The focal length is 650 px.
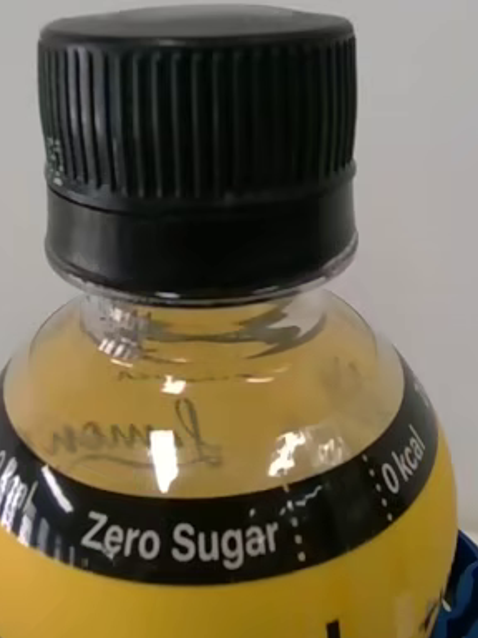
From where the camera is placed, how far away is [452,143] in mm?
240

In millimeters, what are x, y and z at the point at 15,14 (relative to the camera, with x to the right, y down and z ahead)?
(-84, -115, 235)

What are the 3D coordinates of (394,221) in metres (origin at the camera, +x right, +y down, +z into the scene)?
(0.059, -0.038, 0.251)

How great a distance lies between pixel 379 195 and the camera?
9.77 inches

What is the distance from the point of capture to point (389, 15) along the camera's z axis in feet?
0.75

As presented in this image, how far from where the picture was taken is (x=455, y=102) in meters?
0.24

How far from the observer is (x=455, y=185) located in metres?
0.24

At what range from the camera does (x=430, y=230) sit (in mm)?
251

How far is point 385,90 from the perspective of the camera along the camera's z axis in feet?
0.78

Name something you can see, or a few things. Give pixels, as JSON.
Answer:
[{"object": "slick yellow bottle", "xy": [203, 542]}]

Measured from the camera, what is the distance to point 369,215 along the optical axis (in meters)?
0.25
